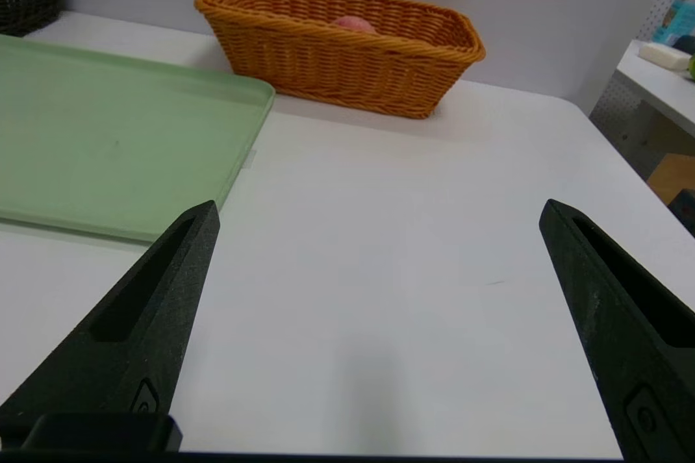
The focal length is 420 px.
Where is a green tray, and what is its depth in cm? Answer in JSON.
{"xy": [82, 140], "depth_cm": 34.2}
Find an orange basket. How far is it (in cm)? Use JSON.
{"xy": [386, 72], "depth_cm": 42.7}
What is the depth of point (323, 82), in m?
0.452
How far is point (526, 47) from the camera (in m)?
0.571
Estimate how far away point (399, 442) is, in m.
0.196
